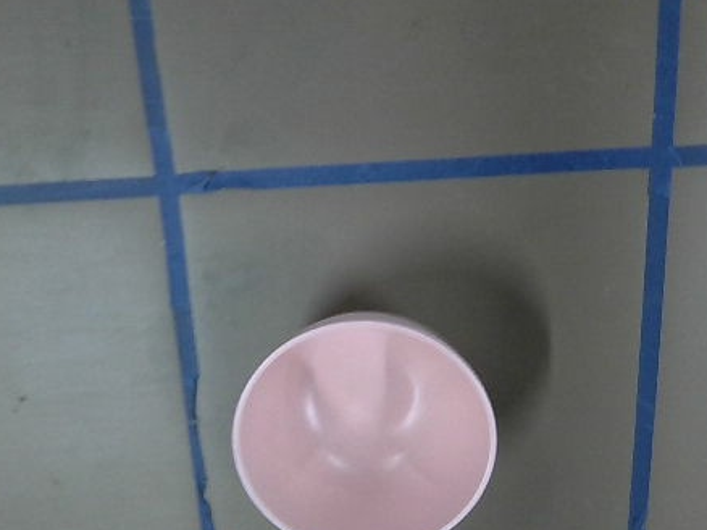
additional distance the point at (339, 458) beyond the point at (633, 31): 2 inches.
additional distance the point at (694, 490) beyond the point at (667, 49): 2 inches.
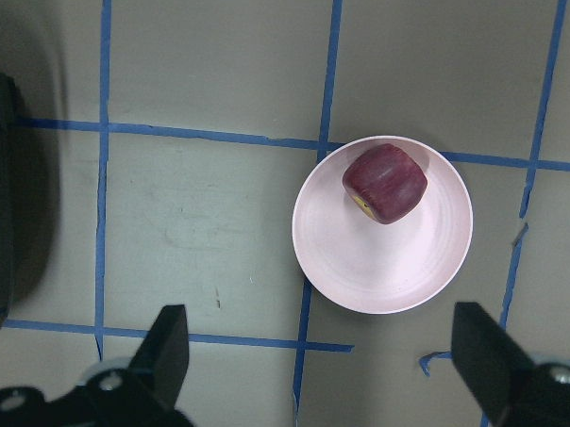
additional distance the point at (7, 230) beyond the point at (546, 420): 14 inches.
